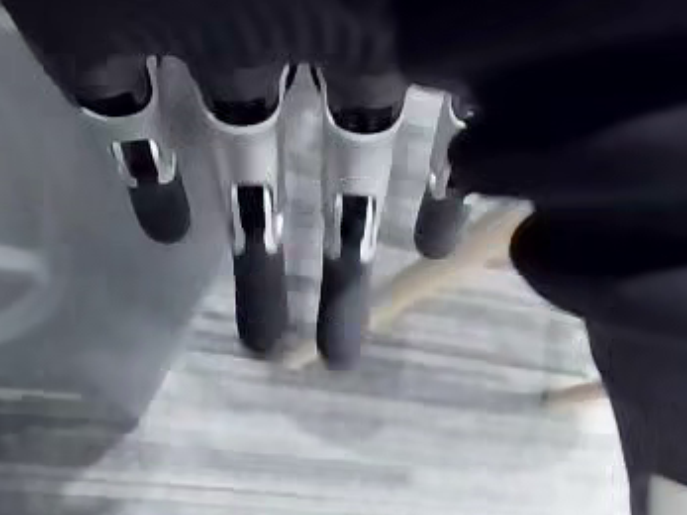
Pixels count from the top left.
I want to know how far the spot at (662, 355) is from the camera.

about 64 mm

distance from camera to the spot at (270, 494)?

about 576 mm

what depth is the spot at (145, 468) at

about 560 mm

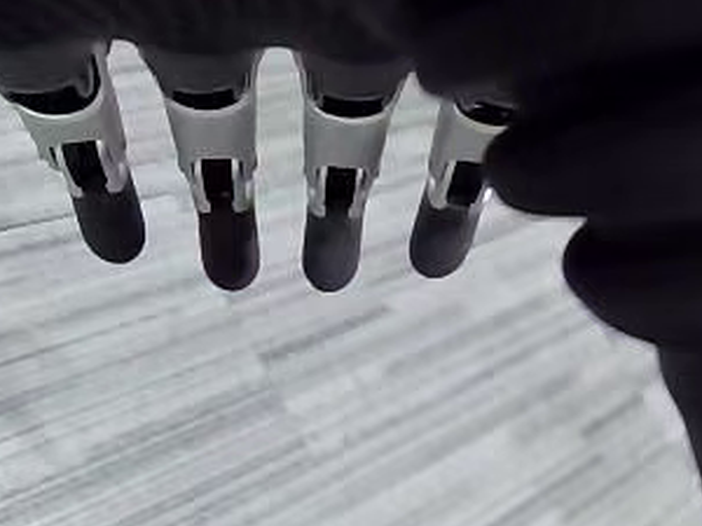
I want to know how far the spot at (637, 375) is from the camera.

about 897 mm

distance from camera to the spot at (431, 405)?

about 747 mm

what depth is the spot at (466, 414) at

about 759 mm

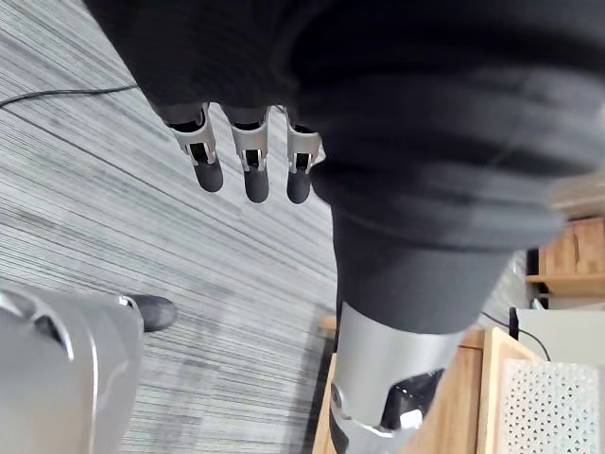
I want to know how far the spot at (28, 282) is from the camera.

about 458 mm

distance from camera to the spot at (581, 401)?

about 422 mm

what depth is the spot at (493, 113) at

about 45 mm

